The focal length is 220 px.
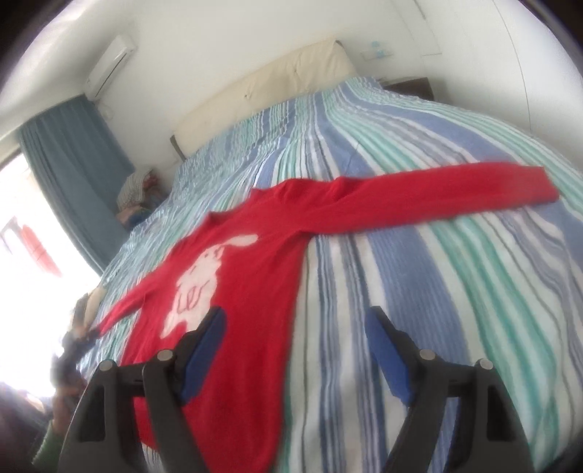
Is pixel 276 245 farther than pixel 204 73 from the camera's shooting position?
No

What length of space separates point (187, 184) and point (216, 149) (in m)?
0.331

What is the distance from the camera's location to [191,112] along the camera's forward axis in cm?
153.8

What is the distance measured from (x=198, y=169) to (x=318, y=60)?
1.191 m

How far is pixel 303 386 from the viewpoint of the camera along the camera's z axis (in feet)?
0.493

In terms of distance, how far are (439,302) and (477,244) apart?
2.79 inches

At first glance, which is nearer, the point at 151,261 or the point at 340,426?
the point at 340,426

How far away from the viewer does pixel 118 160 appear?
1850 millimetres

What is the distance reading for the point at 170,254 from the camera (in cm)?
49.6

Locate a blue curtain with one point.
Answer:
(77, 164)

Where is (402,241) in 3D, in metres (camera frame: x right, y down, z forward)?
(0.107, -0.010, 0.204)

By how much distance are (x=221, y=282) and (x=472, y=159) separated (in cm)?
39.6

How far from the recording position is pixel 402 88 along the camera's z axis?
1.048 m

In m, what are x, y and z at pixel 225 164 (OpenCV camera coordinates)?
(-0.405, -0.516, 1.214)

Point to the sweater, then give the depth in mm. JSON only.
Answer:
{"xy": [248, 287], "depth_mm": 263}

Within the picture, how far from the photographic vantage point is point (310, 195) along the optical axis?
34.8 cm

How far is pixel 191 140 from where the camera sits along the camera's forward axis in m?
1.642

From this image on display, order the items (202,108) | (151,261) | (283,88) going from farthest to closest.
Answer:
(202,108), (283,88), (151,261)

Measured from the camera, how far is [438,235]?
183mm
